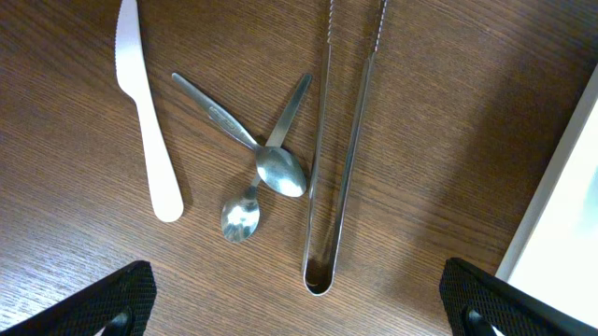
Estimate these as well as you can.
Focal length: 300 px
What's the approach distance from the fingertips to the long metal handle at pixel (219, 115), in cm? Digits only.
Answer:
15.3
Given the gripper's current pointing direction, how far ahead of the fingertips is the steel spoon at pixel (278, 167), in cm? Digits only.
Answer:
12.7
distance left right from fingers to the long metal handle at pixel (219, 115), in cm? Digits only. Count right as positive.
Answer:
-6.0
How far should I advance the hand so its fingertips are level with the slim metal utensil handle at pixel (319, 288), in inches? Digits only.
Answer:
3.8
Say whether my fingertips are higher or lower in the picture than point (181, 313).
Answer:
Higher.
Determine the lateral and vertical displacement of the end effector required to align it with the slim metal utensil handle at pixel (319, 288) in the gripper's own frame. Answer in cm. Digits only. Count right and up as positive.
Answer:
(1.5, -11.1)
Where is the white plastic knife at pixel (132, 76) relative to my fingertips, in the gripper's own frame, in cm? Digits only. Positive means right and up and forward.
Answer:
(-12.5, 3.5, 16.3)
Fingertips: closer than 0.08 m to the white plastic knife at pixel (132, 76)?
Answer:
No.
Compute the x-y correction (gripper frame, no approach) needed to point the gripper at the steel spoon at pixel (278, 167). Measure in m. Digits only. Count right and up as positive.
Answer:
(-0.014, -0.024)
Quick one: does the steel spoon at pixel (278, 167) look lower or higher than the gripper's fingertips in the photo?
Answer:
Higher.
